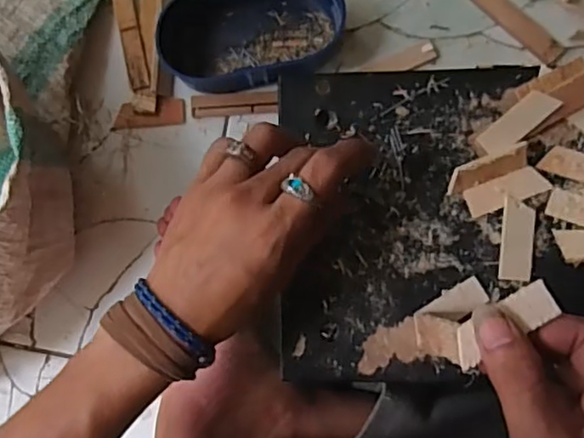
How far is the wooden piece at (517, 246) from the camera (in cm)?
38.3
